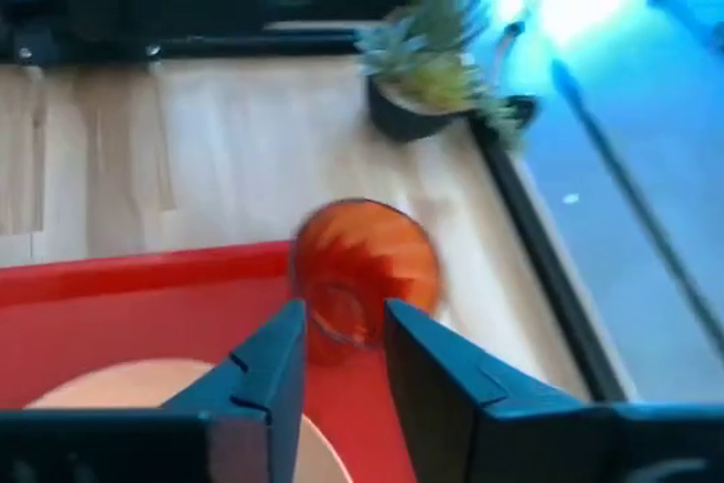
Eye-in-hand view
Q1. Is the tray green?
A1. No, the tray is red.

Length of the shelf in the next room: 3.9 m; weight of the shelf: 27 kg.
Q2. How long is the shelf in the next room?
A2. 3.9 m

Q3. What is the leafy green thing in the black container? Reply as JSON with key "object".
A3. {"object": "potted plant"}

Q4. So if I just push forward from here, do I pass within 20 mm of the cup @ <368, 262>?
A4. No.

Q5. Robot self-check: advance 80 mm in gripper direction; still short of the cup @ <368, 262>?
A5. Yes.

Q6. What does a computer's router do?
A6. A router passes data between networks, such as a home network and the internet.

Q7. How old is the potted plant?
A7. Can't tell from the photo.

